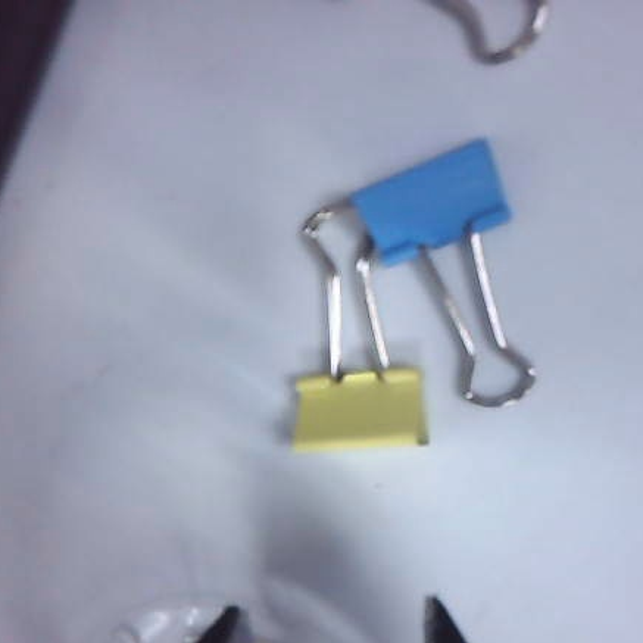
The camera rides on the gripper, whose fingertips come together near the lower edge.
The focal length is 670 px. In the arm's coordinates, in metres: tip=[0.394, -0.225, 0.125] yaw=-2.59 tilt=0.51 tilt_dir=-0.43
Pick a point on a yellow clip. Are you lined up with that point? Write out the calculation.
Yellow clip: pixel (362, 411)
Where the gripper would land: (421, 523)
Error right in the picture ≈ -0.010 m
Error up in the picture ≈ 0.024 m
Picture right, in the arm's axes = (cos(yaw), sin(yaw)) = (cos(-2.59), sin(-2.59)) = (-0.852, -0.524)
Picture up, in the arm's axes = (-sin(yaw), cos(yaw)) = (0.524, -0.852)
Move = error right · picture right + error up · picture up = -0.010 · (-0.852, -0.524) + 0.024 · (0.524, -0.852) = (0.021, -0.015) m
New position = tip + move = (0.394, -0.225) + (0.021, -0.015) = (0.415, -0.240) m
Distance to move = √(0.021² + (-0.015)²) = 0.026 m
Lined up (within 0.02 m)? 0.026 ≥ 0.02, so no
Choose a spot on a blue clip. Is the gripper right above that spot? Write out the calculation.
Blue clip: pixel (443, 199)
Where the gripper would land: (421, 523)
Error right in the picture ≈ 0.006 m
Error up in the picture ≈ 0.065 m
Picture right, in the arm's axes = (cos(yaw), sin(yaw)) = (cos(-2.59), sin(-2.59)) = (-0.852, -0.524)
Picture up, in the arm's axes = (-sin(yaw), cos(yaw)) = (0.524, -0.852)
Move = error right · picture right + error up · picture up = 0.006 · (-0.852, -0.524) + 0.065 · (0.524, -0.852) = (0.029, -0.059) m
New position = tip + move = (0.394, -0.225) + (0.029, -0.059) = (0.423, -0.284) m
Distance to move = √(0.029² + (-0.059)²) = 0.066 m
Lined up (within 0.02 m)? 0.066 ≥ 0.02, so no
